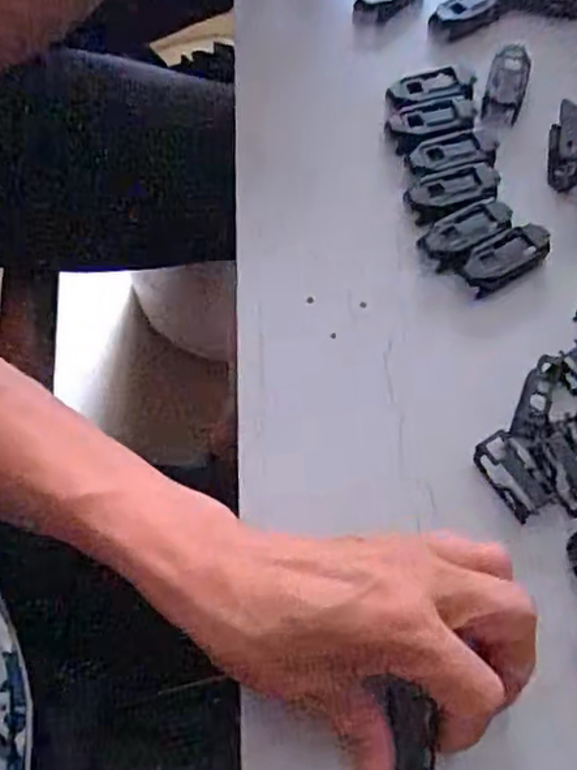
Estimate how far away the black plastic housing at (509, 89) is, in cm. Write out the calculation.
Opposite edges: (517, 44), (497, 124)
True size ≈ 4.7 cm
Size in pixels = √((517 - 497)² + (124 - 44)²) = 82 px
Focal length ≈ 740 px
Depth = focal length · true size / size in pixels = 740 · 4.7 / 82 = 42.4 cm
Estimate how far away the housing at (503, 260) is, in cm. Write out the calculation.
Opposite edges: (464, 282), (548, 233)
True size ≈ 5.0 cm
Size in pixels = √((548 - 464)² + (282 - 233)²) = 97 px
Depth = focal length · true size / size in pixels = 740 · 5.0 / 97 = 38.1 cm
